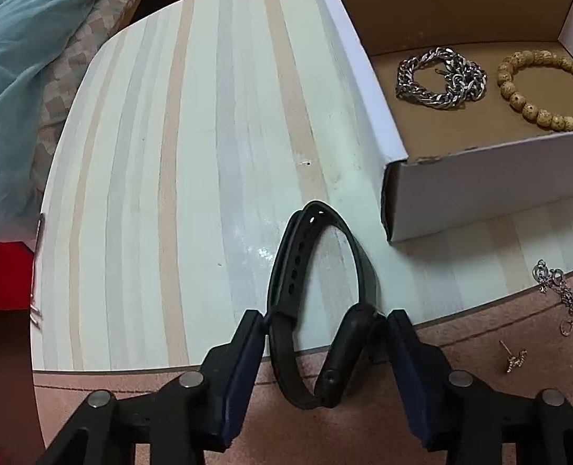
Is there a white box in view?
Yes

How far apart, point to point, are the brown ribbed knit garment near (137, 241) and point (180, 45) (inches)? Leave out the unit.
Not in this picture

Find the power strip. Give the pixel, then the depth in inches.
No power strip in view

